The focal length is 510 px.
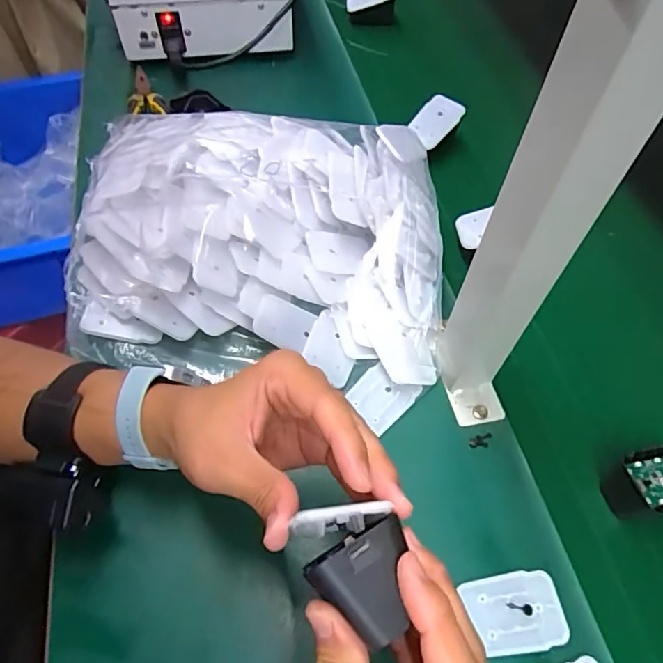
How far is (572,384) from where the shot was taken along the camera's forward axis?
0.43 metres

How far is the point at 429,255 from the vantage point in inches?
18.75

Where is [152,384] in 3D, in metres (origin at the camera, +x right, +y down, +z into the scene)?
(-0.111, 0.033, 0.321)

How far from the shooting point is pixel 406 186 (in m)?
0.46

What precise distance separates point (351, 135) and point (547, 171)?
0.900 feet

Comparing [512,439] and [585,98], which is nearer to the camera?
[585,98]

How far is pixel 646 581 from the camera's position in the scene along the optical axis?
0.36 metres

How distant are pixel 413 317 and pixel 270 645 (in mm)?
261

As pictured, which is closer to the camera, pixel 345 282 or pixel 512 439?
pixel 512 439

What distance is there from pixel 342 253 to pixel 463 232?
5.24 inches

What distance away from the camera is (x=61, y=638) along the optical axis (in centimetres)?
32.4

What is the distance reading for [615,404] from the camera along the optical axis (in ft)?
1.40

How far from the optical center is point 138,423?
31.1 centimetres

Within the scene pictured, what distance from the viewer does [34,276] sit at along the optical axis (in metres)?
0.67

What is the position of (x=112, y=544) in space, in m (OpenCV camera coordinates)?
(-0.151, 0.147, 0.355)

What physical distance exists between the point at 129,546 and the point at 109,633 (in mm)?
52

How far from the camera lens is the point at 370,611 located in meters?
0.20

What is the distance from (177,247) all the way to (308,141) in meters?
0.15

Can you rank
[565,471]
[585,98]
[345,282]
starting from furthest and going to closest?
[345,282], [565,471], [585,98]

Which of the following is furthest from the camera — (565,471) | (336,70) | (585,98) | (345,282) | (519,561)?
(336,70)

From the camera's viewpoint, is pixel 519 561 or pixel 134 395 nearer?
pixel 134 395

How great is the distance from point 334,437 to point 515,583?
0.21 m

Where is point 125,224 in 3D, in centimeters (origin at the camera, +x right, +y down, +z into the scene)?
(-17.3, -9.0, 43.3)
